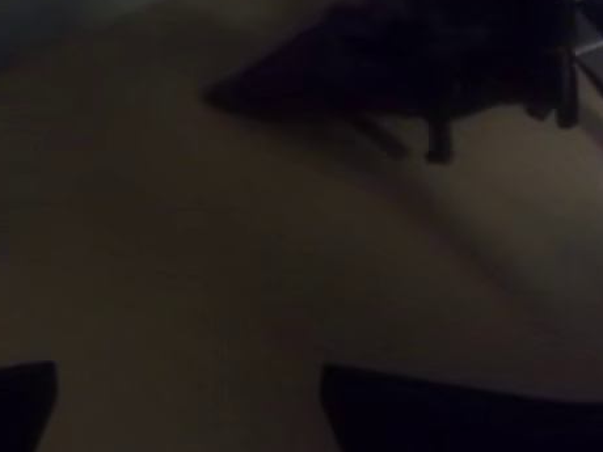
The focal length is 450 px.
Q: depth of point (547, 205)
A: Roughly 42.0cm from the viewpoint.
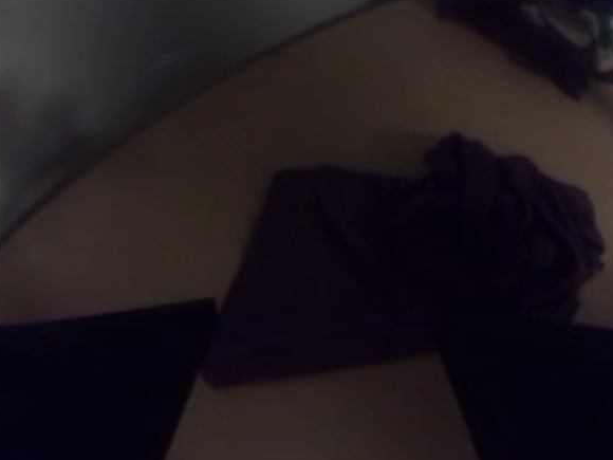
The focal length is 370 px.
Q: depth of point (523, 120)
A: Roughly 43.4cm from the viewpoint.
